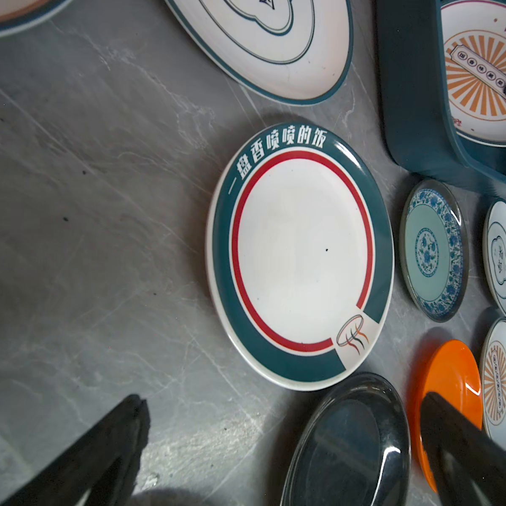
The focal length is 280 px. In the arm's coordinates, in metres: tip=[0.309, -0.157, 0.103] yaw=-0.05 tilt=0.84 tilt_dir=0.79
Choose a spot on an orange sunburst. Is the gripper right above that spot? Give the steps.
Orange sunburst: at (480, 66)
Where the gripper would land: (187, 357)
Gap right in the picture ~ 0.301 m
Gap up in the picture ~ 0.271 m
Picture right, in the arm's axes = (cos(yaw), sin(yaw)) = (cos(-0.05), sin(-0.05)) = (0.999, -0.050)
Picture up, in the arm's axes = (-sin(yaw), cos(yaw)) = (0.050, 0.999)
Move = gap right * picture right + gap up * picture up = 0.301 * (0.999, -0.050) + 0.271 * (0.050, 0.999) = (0.314, 0.256) m
Goal = tip + move = (0.309, -0.157) + (0.314, 0.256) = (0.623, 0.099) m
Length of the move = sqrt(0.314**2 + 0.256**2) = 0.405 m
Lined up (within 0.02 m)? 0.405 >= 0.02, so no
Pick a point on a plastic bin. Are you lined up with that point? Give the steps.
Plastic bin: at (410, 87)
Where the gripper would land: (187, 357)
Gap right in the picture ~ 0.180 m
Gap up in the picture ~ 0.207 m
Picture right, in the arm's axes = (cos(yaw), sin(yaw)) = (cos(-0.05), sin(-0.05)) = (0.999, -0.050)
Picture up, in the arm's axes = (-sin(yaw), cos(yaw)) = (0.050, 0.999)
Move = gap right * picture right + gap up * picture up = 0.180 * (0.999, -0.050) + 0.207 * (0.050, 0.999) = (0.190, 0.198) m
Goal = tip + move = (0.309, -0.157) + (0.190, 0.198) = (0.499, 0.041) m
Length of the move = sqrt(0.190**2 + 0.198**2) = 0.274 m
Lined up (within 0.02 m)? 0.274 >= 0.02, so no
